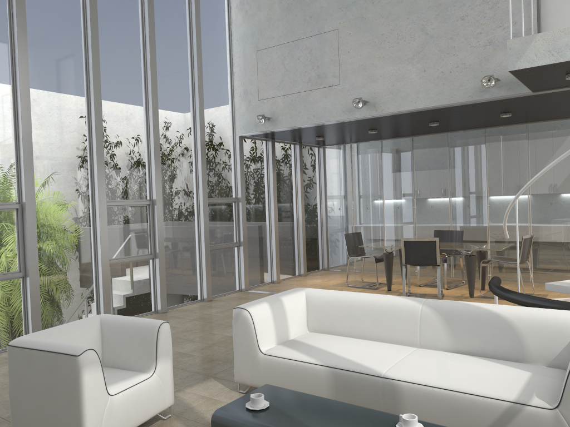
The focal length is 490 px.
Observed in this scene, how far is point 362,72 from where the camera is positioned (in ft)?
23.1

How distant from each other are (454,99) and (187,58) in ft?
13.3

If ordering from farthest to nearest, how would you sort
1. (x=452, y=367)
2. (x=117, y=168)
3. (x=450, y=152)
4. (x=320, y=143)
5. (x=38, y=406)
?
(x=320, y=143) > (x=450, y=152) > (x=117, y=168) > (x=452, y=367) > (x=38, y=406)

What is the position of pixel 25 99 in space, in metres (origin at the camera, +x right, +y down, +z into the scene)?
(-2.90, -1.28, 5.53)

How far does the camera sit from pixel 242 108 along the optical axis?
837 cm

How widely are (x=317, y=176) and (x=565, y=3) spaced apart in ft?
19.3

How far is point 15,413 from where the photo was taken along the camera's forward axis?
310cm

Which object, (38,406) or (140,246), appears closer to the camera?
(38,406)

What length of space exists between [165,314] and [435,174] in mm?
5508

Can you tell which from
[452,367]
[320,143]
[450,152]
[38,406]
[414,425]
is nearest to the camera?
[414,425]

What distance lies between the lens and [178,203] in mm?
7467

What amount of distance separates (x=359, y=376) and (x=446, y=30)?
4836 millimetres

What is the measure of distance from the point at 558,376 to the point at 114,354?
9.71 feet

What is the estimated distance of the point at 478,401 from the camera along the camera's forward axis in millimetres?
2844

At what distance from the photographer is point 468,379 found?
304 cm

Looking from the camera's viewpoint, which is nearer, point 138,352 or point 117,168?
point 138,352

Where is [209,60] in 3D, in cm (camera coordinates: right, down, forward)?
(-124, -250, 805)

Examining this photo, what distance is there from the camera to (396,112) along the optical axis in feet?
22.2

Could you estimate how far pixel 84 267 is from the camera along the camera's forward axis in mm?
6203

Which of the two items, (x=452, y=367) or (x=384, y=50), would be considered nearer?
(x=452, y=367)

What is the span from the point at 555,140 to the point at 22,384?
8.17 m

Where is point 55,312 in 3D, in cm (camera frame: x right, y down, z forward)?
(-274, 118, 589)

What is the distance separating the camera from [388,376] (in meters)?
3.20
